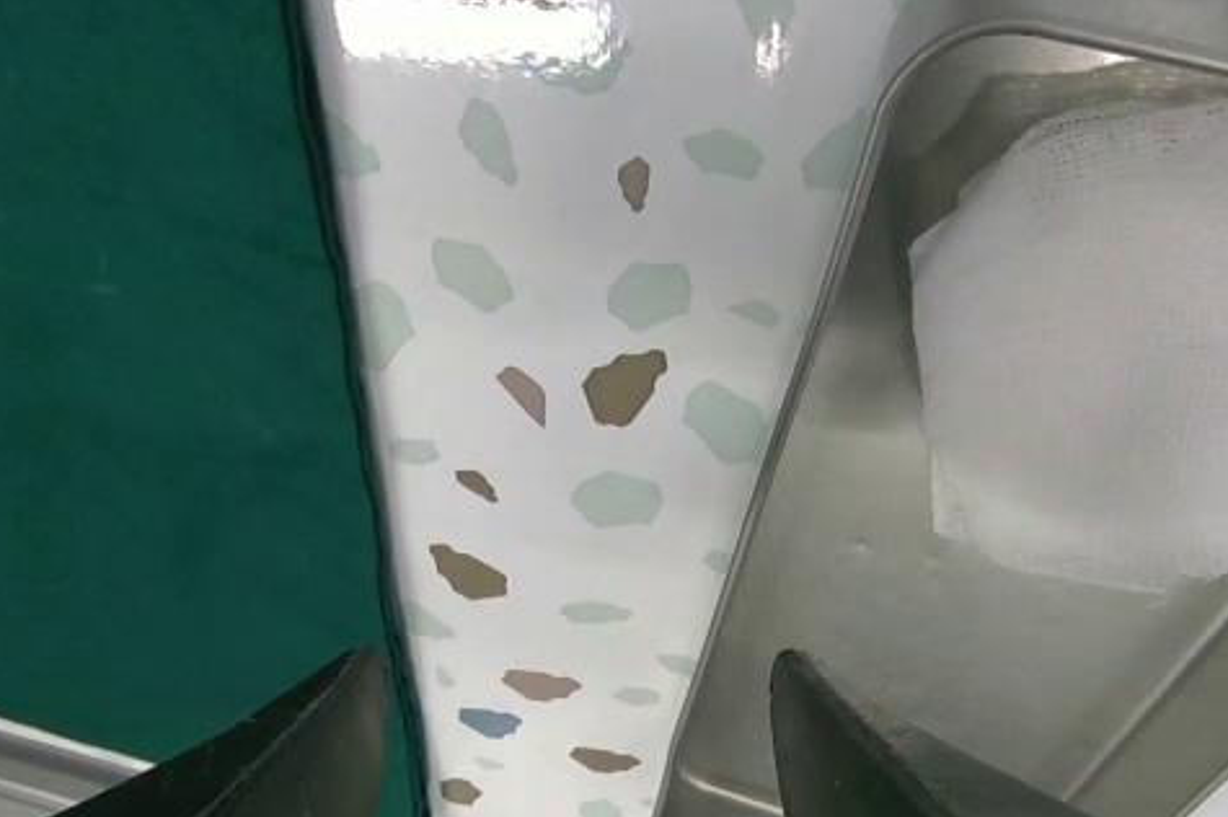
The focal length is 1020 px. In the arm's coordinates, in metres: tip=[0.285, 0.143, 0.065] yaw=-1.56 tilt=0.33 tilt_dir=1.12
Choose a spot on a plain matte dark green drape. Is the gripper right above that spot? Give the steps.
Plain matte dark green drape: at (45, 285)
Spot straight below the gripper: (671, 445)
Offset right in the picture ≈ -0.131 m
Offset up in the picture ≈ 0.016 m
Picture right, in the arm's axes = (cos(yaw), sin(yaw)) = (cos(-1.56), sin(-1.56)) = (0.011, -1.000)
Picture up, in the arm's axes = (-sin(yaw), cos(yaw)) = (1.000, 0.011)
Move = offset right * picture right + offset up * picture up = -0.131 * (0.011, -1.000) + 0.016 * (1.000, 0.011) = (0.015, 0.131) m
Target = tip + move = (0.285, 0.143) + (0.015, 0.131) = (0.300, 0.274) m
Length of the move = sqrt(0.015^2 + 0.131^2) = 0.132 m
Lined up (within 0.02 m)? 0.132 >= 0.02, so no
